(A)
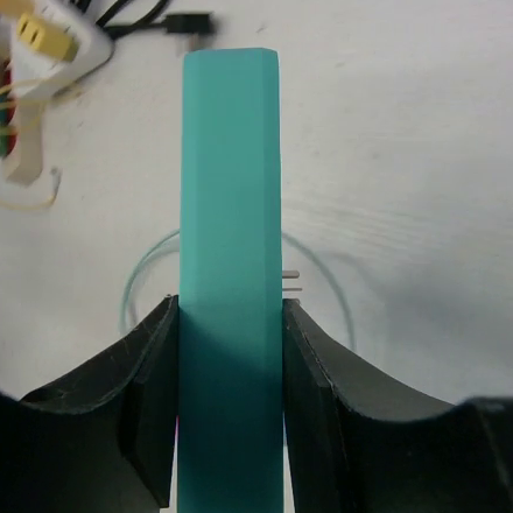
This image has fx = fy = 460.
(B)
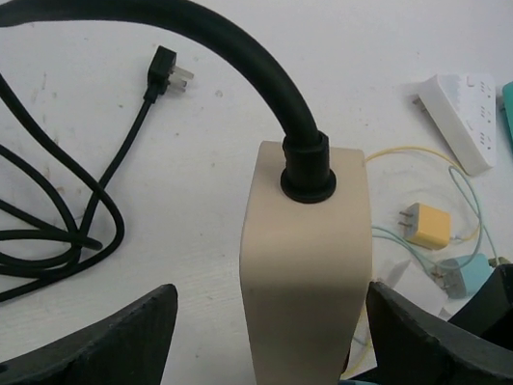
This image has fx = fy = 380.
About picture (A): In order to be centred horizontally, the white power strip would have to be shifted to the right.
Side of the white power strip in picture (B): right.
